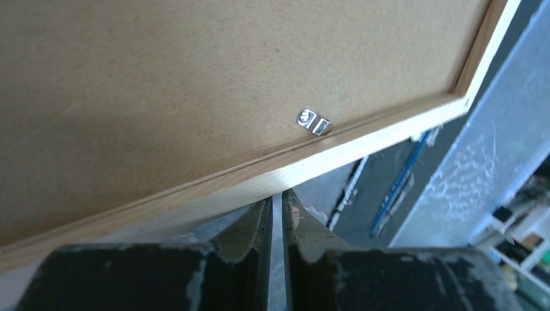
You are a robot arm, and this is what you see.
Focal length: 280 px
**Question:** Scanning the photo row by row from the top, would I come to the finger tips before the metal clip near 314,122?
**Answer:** No.

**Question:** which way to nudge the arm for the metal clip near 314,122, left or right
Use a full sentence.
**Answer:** Compared with the jaws, the metal clip near 314,122 is off to the right.

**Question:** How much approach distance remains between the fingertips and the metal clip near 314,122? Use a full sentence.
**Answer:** Along the tool axis, the metal clip near 314,122 sits beyond the tool tip by 1.8 centimetres.

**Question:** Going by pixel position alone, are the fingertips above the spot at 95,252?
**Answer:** Yes.

